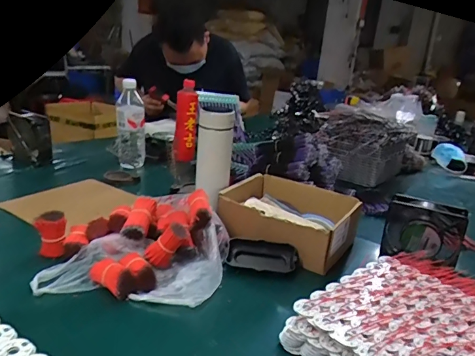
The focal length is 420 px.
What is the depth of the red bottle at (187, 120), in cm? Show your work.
Endpoints: (189, 79), (183, 162)
Actual size ≈ 23.3 cm
Size in pixels = √((189 - 183)² + (162 - 79)²) = 83 px
Depth = focal length · actual size / size in pixels = 420 · 23.3 / 83 = 117.9 cm
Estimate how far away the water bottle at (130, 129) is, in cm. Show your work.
Endpoints: (129, 78), (131, 169)
Actual size ≈ 22.9 cm
Size in pixels = √((131 - 129)² + (169 - 78)²) = 91 px
Depth = focal length · actual size / size in pixels = 420 · 22.9 / 91 = 105.7 cm
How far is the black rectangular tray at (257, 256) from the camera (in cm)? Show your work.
Endpoints: (228, 251), (298, 261)
Actual size ≈ 11.6 cm
Size in pixels = √((298 - 228)² + (261 - 251)²) = 71 px
Depth = focal length · actual size / size in pixels = 420 · 11.6 / 71 = 68.6 cm
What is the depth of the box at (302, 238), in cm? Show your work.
Endpoints: (217, 201), (354, 239)
Actual size ≈ 26.8 cm
Size in pixels = √((354 - 217)² + (239 - 201)²) = 142 px
Depth = focal length · actual size / size in pixels = 420 · 26.8 / 142 = 79.3 cm
